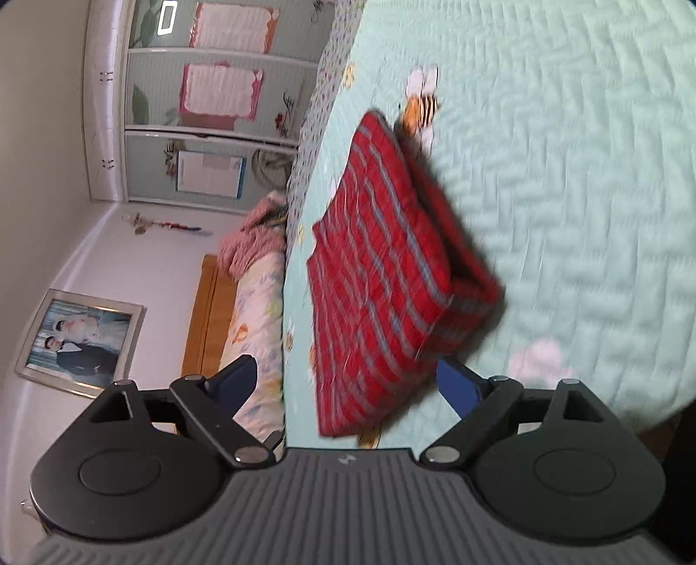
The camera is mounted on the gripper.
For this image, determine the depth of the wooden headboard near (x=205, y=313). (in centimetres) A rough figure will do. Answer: Approx. 182cm
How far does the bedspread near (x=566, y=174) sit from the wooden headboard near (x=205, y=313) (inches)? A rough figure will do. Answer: Approx. 77in
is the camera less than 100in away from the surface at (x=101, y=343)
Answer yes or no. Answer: Yes
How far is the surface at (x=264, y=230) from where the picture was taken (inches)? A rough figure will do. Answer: Approx. 64in
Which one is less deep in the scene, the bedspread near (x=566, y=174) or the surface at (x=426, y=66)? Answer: The bedspread near (x=566, y=174)
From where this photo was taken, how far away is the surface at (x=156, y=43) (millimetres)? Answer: Approx. 1542mm
